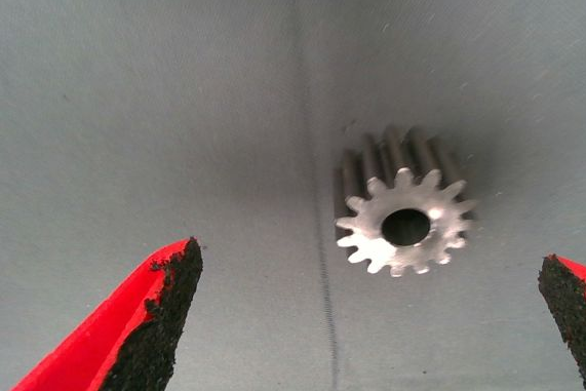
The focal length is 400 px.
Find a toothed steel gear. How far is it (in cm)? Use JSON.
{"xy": [402, 186], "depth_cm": 10.6}
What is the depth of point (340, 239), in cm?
11.7
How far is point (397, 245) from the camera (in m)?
0.118
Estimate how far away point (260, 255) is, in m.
0.153
